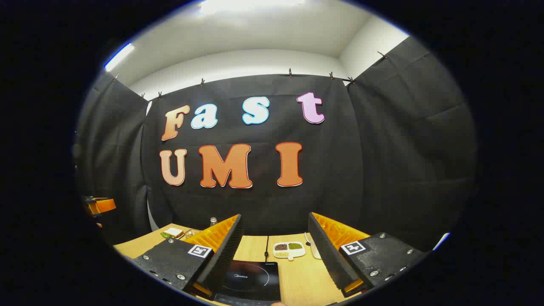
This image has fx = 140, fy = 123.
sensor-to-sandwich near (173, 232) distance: 54.2 centimetres
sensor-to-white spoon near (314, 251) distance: 44.3 centimetres
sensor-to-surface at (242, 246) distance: 59.4 centimetres
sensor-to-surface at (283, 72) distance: 101.0 centimetres
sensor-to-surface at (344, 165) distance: 84.1 centimetres
